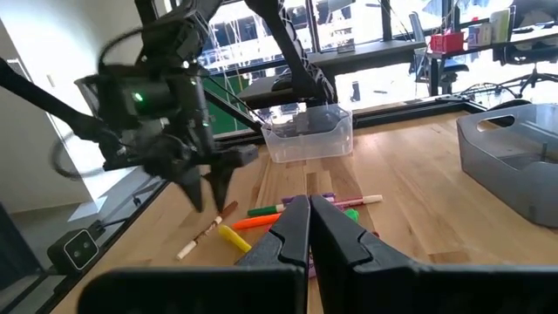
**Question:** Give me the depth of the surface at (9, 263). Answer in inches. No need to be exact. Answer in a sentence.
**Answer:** In camera coordinates, the surface at (9, 263) has a depth of 70 in.

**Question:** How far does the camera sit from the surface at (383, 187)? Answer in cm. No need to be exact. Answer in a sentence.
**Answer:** The depth of the surface at (383, 187) is 45 cm.

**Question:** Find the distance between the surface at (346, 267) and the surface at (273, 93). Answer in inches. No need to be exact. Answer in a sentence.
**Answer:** The 3D distance between the surface at (346, 267) and the surface at (273, 93) comes to 41 in.

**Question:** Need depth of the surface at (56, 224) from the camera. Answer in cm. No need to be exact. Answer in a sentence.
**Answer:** The depth of the surface at (56, 224) is 252 cm.

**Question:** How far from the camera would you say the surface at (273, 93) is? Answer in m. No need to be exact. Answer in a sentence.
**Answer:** The camera is separated from the surface at (273, 93) by 1.07 m.

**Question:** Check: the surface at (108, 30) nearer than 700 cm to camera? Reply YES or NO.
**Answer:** YES

